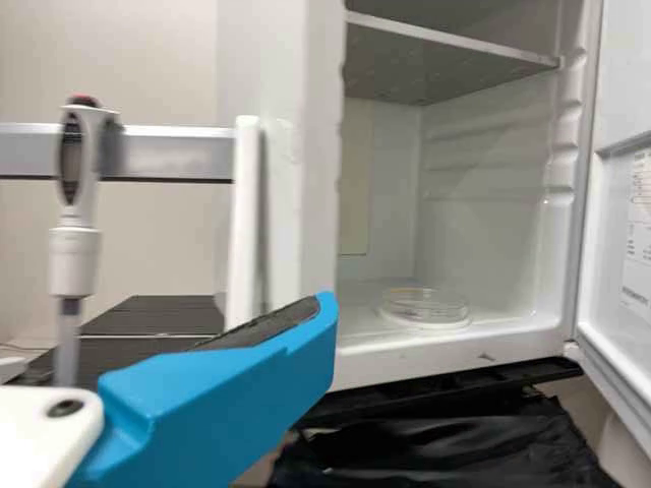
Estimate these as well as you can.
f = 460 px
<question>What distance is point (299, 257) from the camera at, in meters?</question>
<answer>0.344</answer>
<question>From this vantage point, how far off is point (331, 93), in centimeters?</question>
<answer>34.4</answer>
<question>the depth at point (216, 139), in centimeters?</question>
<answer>42.0</answer>
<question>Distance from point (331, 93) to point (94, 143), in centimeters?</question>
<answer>20.1</answer>
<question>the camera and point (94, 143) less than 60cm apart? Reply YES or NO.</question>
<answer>YES</answer>
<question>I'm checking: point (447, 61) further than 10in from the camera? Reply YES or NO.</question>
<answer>YES</answer>
